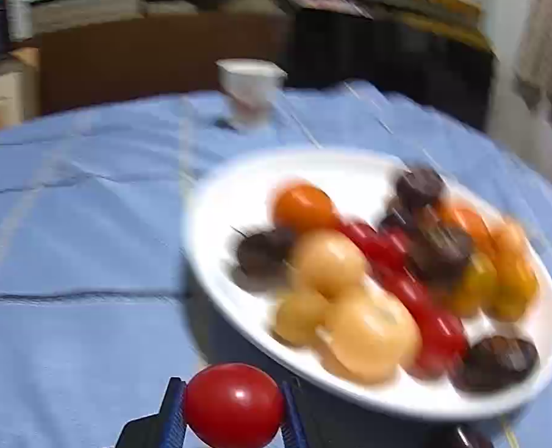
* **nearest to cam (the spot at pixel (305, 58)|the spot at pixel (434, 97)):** spot at pixel (305, 58)
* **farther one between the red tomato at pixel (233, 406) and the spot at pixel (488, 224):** spot at pixel (488, 224)
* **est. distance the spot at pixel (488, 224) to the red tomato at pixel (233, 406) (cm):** 27
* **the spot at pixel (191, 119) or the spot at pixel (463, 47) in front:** spot at pixel (191, 119)
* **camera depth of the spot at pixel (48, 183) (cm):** 32
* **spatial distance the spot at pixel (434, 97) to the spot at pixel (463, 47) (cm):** 29
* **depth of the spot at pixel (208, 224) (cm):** 22
